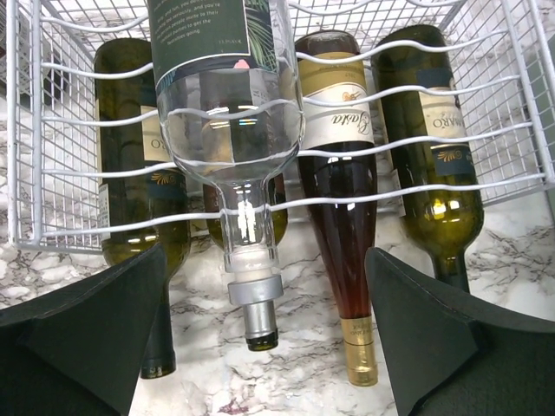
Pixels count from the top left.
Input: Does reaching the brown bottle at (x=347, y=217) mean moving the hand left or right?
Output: right
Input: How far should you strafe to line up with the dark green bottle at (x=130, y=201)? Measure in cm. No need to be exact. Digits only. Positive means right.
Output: -11
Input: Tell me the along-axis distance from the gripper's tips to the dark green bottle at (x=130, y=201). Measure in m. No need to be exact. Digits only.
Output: 0.10
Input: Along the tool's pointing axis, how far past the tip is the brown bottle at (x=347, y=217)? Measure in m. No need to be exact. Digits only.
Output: 0.11
